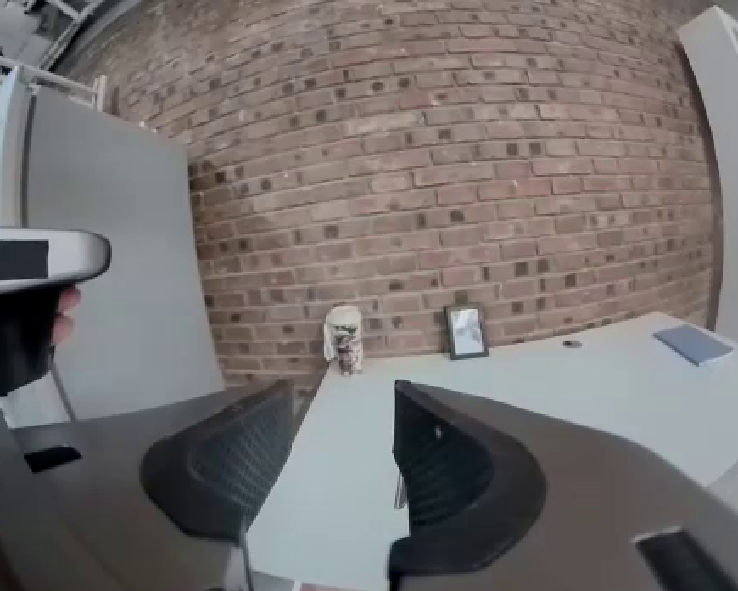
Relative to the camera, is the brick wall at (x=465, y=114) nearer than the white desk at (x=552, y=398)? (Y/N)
N.

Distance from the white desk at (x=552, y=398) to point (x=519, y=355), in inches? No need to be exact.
8 inches.

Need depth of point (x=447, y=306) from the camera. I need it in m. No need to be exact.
0.75 meters.

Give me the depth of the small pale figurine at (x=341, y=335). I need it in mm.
659 millimeters.

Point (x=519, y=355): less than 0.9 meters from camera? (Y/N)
Y.

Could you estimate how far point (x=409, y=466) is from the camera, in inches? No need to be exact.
4 inches.

